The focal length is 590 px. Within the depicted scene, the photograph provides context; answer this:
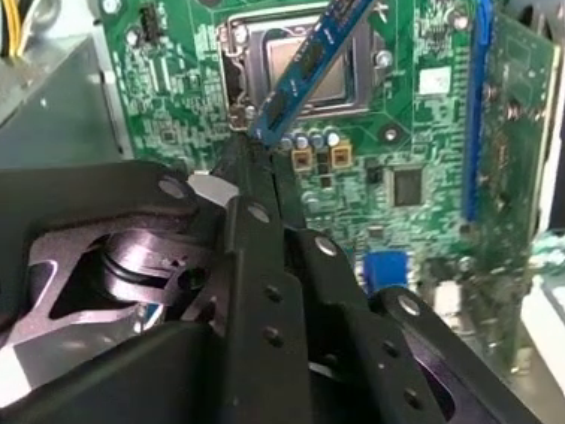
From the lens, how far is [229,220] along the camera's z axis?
119mm

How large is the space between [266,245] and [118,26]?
0.182m

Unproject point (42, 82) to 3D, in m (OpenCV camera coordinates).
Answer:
(-0.087, -0.047, 0.207)

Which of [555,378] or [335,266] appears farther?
[555,378]

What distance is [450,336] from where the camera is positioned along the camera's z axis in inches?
4.88

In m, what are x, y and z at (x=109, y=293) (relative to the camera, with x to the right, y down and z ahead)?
(-0.033, 0.015, 0.110)

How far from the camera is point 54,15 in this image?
0.860ft

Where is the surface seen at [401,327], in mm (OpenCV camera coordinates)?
(23, 23, 119)

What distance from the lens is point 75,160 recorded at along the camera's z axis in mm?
233

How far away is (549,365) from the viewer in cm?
27.8

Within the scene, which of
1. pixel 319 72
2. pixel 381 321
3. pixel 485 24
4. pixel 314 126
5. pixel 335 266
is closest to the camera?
pixel 381 321

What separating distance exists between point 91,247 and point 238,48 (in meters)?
0.174

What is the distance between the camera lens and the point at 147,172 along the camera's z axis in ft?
0.382

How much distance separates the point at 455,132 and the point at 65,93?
0.583 ft

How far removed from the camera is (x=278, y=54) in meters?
0.260

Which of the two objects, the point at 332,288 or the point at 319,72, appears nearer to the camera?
the point at 332,288

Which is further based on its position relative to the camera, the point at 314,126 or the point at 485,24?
the point at 314,126

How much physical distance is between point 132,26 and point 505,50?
0.154 metres

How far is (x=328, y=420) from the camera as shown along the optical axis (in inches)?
3.45

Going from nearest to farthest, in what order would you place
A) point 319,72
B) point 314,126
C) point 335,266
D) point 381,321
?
point 381,321 < point 335,266 < point 319,72 < point 314,126

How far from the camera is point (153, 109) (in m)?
0.277

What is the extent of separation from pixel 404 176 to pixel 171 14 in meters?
0.135

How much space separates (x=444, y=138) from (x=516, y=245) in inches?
2.64
